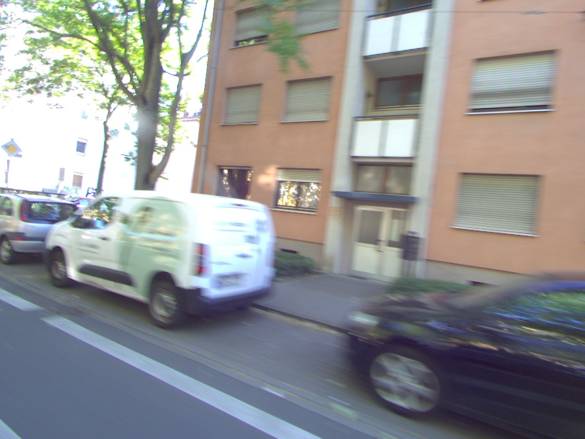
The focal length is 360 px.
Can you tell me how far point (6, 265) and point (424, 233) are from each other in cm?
965

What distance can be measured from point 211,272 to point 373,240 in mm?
6976

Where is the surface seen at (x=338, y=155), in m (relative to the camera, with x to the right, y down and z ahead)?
(1.38, -1.87, 10.98)

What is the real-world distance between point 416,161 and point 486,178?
181 centimetres

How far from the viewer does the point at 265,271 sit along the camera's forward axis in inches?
227

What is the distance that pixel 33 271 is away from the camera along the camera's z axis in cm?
733

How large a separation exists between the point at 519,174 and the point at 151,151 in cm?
1115

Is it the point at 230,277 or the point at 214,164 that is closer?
the point at 230,277

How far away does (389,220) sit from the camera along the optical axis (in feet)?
34.7

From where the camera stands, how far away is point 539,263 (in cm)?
833

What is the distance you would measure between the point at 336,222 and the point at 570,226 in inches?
225

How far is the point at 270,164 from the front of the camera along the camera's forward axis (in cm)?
1261

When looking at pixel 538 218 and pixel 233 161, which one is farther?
pixel 233 161

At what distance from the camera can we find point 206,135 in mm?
14257

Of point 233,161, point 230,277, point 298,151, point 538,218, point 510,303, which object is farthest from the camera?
point 233,161

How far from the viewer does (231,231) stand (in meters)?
5.04

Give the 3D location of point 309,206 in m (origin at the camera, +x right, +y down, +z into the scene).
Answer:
(0.57, -0.43, 12.21)

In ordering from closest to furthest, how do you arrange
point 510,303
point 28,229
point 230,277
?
point 510,303 < point 230,277 < point 28,229

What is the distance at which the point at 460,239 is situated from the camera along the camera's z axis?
925 centimetres

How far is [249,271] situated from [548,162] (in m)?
7.55

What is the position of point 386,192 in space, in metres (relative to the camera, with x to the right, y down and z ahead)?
(2.79, -0.78, 10.71)

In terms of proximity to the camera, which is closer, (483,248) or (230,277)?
(230,277)

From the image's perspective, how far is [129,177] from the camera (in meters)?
34.9
